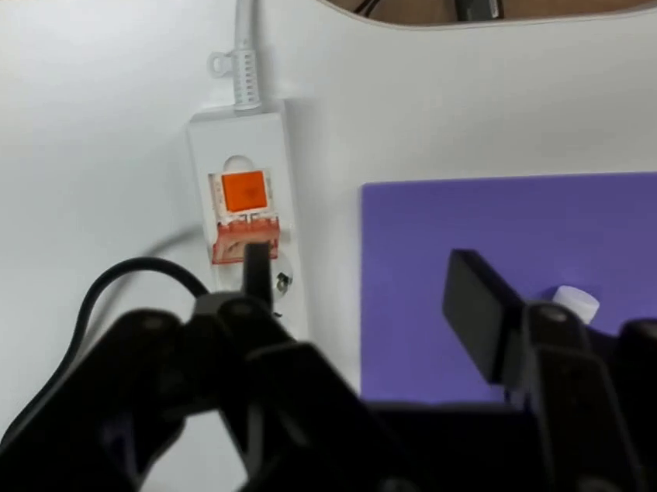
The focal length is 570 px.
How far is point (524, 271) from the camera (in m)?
0.33
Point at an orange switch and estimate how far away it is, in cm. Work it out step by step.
Pixel: (243, 187)
Endpoints: (224, 194), (265, 187)
Size in the image = sqrt((265 - 224)^2 + (194 - 187)^2) = 42 px
Real size: about 2.1 cm
Distance = focal length * real size / size in the image = 570 * 2.1 / 42 = 28.5 cm
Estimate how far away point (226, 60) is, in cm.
28.6
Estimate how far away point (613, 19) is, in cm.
28.1
